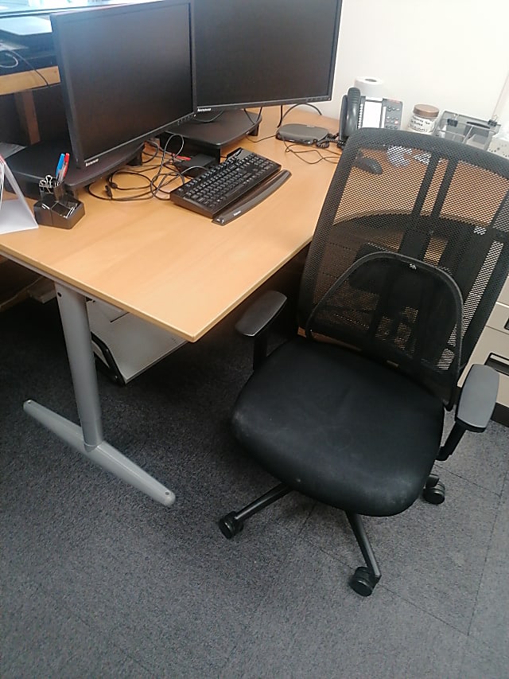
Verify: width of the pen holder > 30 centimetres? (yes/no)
no
